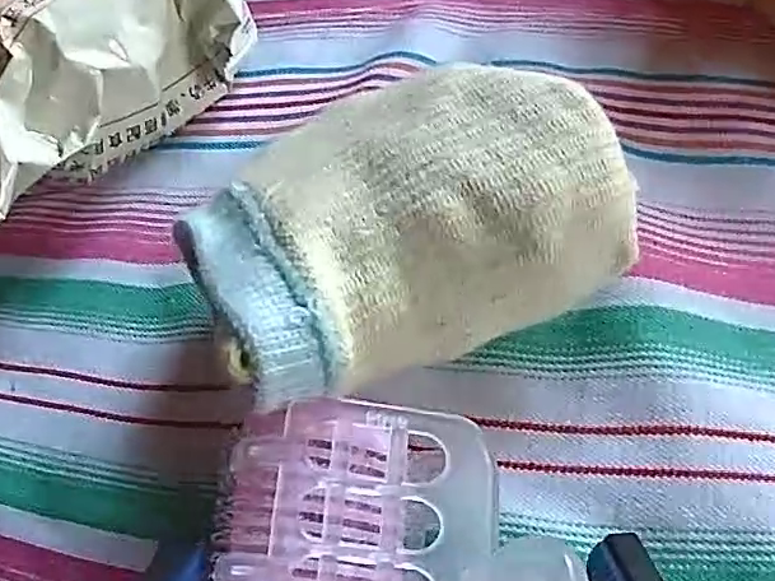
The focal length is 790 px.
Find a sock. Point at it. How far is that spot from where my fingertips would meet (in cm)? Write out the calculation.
Where the fingertips would meet: pixel (406, 557), depth ≈ 12.9 cm
Sock: pixel (454, 208), depth ≈ 11.8 cm
Ahead = object depth - fingertip depth = 11.8 - 12.9 = -1.1 cm
Right of the fingertips ≈ 0.7 cm
Down from the fingertips ≈ -5.7 cm
Distance = √(ahead² + right² + down²) = √((-1.1)² + 0.7² + (-5.7)²) = 5.8 cm
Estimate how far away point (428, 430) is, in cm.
12.1
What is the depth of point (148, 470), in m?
0.147
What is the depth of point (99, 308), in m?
0.171
